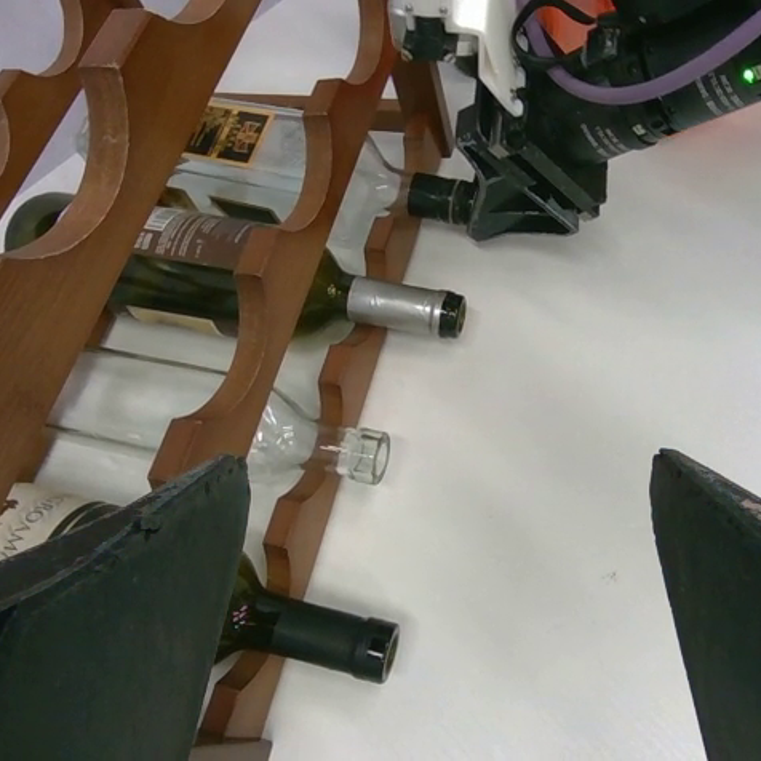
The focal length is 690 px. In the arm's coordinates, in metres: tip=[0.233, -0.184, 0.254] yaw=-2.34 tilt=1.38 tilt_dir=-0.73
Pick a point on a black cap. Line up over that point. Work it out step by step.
Black cap: at (456, 304)
Going straight down, the gripper lands at: (537, 634)
Error right in the picture ~ -0.033 m
Error up in the picture ~ 0.181 m
Picture right, in the arm's axes = (cos(yaw), sin(yaw)) = (cos(-2.34), sin(-2.34)) = (-0.696, -0.718)
Picture up, in the arm's axes = (-sin(yaw), cos(yaw)) = (0.718, -0.696)
Move = error right * picture right + error up * picture up = -0.033 * (-0.696, -0.718) + 0.181 * (0.718, -0.696) = (0.153, -0.102) m
Goal = tip + move = (0.233, -0.184) + (0.153, -0.102) = (0.386, -0.286) m
Distance to move = sqrt(0.153**2 + (-0.102)**2) = 0.184 m
Already lined up (within 0.02 m)? 0.184 >= 0.02, so no
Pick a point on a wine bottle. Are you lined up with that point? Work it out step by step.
Wine bottle: at (178, 285)
Going straight down, the gripper lands at: (537, 634)
Error right in the picture ~ -0.197 m
Error up in the picture ~ 0.193 m
Picture right, in the arm's axes = (cos(yaw), sin(yaw)) = (cos(-2.34), sin(-2.34)) = (-0.696, -0.718)
Picture up, in the arm's axes = (-sin(yaw), cos(yaw)) = (0.718, -0.696)
Move = error right * picture right + error up * picture up = -0.197 * (-0.696, -0.718) + 0.193 * (0.718, -0.696) = (0.276, 0.007) m
Goal = tip + move = (0.233, -0.184) + (0.276, 0.007) = (0.509, -0.177) m
Distance to move = sqrt(0.276**2 + 0.007**2) = 0.276 m
Lined up (within 0.02 m)? 0.276 >= 0.02, so no
